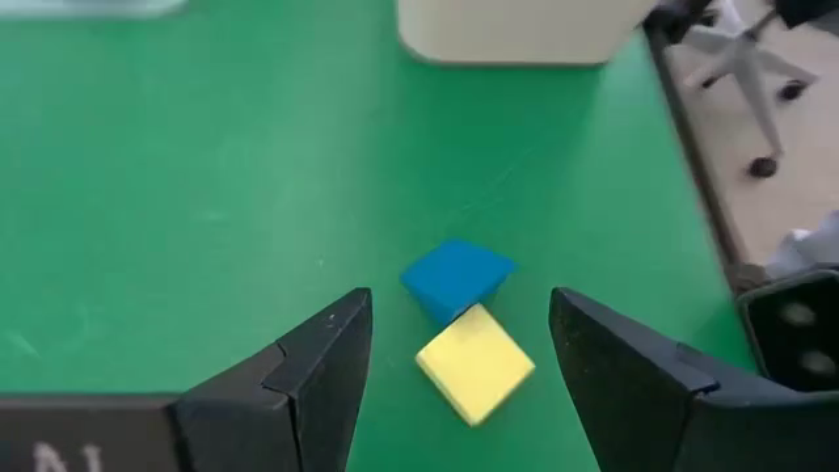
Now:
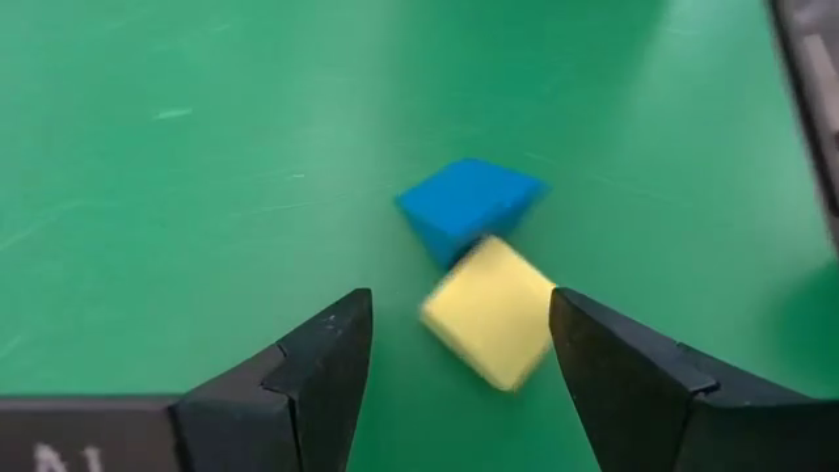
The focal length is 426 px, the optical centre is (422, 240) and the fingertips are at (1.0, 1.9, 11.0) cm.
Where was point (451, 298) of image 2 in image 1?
[443, 350]
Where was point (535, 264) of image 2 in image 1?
[505, 329]
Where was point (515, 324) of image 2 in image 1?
[487, 373]
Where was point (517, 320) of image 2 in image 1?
[489, 370]
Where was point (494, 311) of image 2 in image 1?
[474, 361]
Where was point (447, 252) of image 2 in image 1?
[441, 316]
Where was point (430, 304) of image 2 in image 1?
[425, 351]
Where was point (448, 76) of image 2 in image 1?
[428, 179]
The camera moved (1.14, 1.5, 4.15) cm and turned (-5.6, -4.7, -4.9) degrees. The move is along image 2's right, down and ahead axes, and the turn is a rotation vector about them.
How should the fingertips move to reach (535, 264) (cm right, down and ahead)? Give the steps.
In image 1: (505, 329)
Lens distortion: small
Without the rotation = (505, 329) rotated by (5.6, 4.7, 4.9) degrees = (534, 296)
Disparity in y = 296 − 264 = 32 px
Pixels from centre = 296 − 240 = 56 px
Depth = (focal length × move down − pixels from centre × move ahead) / disparity = (426 × 1.5 − 56 × 4.15) / 32 = (639 − 232.4) / 32 = 406.6 / 32 = 12.7 cm
Right of the camera = (x − centre x) × depth / focal length = (535 − 422) × 12.7 / 426 = 3.4 cm
Down from the camera = (y − centre y) × depth / focal length = (264 − 240) × 12.7 / 426 = 0.7 cm
Offset = (right, down, depth) − fingertips = (3.4, 0.7, 12.7) − (1.0, 1.9, 11.0) = (2.4, -1.2, 1.7) cm
Between the fingers? no
